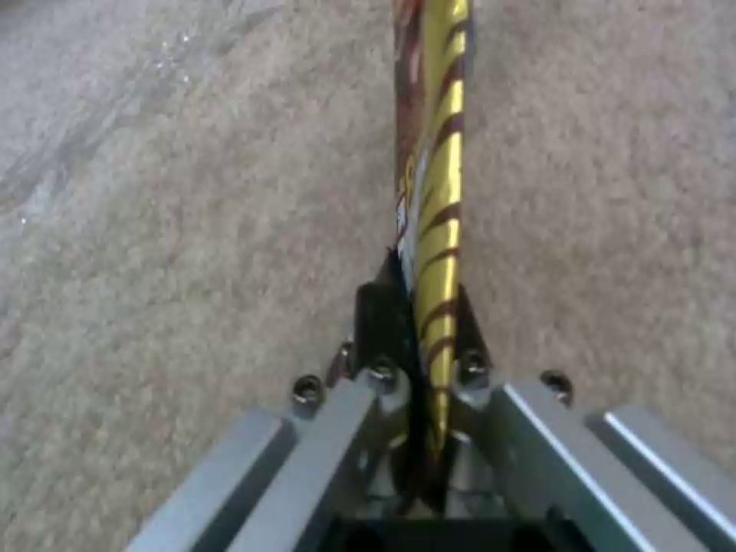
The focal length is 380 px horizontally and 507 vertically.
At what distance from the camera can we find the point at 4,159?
0.657 feet

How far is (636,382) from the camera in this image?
0.363 ft

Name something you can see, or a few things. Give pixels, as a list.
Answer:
- striped gold wrapper (432, 198)

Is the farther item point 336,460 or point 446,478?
point 446,478

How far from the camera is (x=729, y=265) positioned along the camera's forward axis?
0.118m

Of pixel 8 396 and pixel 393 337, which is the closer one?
pixel 393 337

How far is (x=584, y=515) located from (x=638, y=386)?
0.066 meters

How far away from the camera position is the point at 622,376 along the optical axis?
0.112 meters

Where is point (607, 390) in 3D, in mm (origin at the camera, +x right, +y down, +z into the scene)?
(72, 26, 111)

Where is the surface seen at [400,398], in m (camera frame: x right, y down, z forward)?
(0.008, 0.022, 0.088)

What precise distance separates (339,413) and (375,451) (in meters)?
0.014

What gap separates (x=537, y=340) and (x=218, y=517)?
0.101 m

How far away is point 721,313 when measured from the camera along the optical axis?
0.371 feet

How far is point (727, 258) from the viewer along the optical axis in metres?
0.119

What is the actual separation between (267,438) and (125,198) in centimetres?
14.4

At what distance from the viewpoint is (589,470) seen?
62mm

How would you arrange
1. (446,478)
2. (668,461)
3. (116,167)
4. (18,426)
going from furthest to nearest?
(116,167)
(18,426)
(446,478)
(668,461)

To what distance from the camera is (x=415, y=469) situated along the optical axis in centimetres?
9.9
